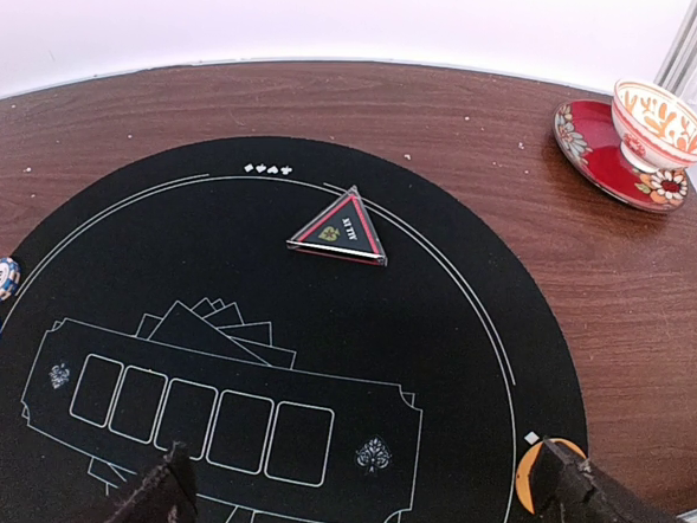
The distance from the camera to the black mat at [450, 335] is 9.6 inches.
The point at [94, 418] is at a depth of 8.3 inches.
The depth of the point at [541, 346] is 9.3 inches.
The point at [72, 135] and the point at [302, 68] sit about 11.0 inches from each other.
